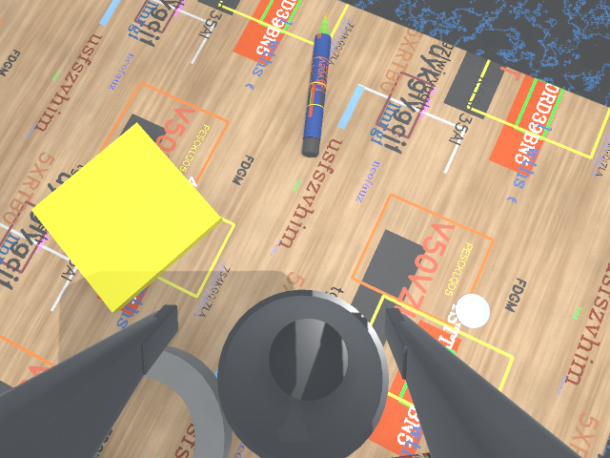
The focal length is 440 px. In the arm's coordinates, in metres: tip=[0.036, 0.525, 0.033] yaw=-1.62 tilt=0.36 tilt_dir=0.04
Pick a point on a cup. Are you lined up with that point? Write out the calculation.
Cup: at (303, 377)
Where the gripper would land: (300, 316)
Gap right in the image ≈ 0.002 m
Gap up in the image ≈ -0.041 m
Image right, in the arm's axes = (cos(yaw), sin(yaw)) = (cos(-1.62), sin(-1.62)) = (-0.049, -0.999)
Image up, in the arm's axes = (-sin(yaw), cos(yaw)) = (0.999, -0.049)
Move = gap right × image right + gap up × image up = 0.002 × (-0.049, -0.999) + (-0.041) × (0.999, -0.049) = (-0.041, 0.000) m
Target = tip + move = (0.036, 0.525) + (-0.041, 0.000) = (-0.005, 0.525) m
Distance to move = √((-0.041)² + 0.000²) = 0.041 m
Lined up (within 0.02 m)? 0.041 ≥ 0.02, so no
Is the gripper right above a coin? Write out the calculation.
Coin: at (472, 310)
Where the gripper would land: (300, 316)
Gap right in the image ≈ 0.116 m
Gap up in the image ≈ 0.005 m
Image right, in the arm's axes = (cos(yaw), sin(yaw)) = (cos(-1.62), sin(-1.62)) = (-0.049, -0.999)
Image up, in the arm's axes = (-sin(yaw), cos(yaw)) = (0.999, -0.049)
Move = gap right × image right + gap up × image up = 0.116 × (-0.049, -0.999) + 0.005 × (0.999, -0.049) = (-0.001, -0.116) m
Target = tip + move = (0.036, 0.525) + (-0.001, -0.116) = (0.035, 0.409) m
Distance to move = √((-0.001)² + (-0.116)²) = 0.116 m
Lined up (within 0.02 m)? 0.116 ≥ 0.02, so no
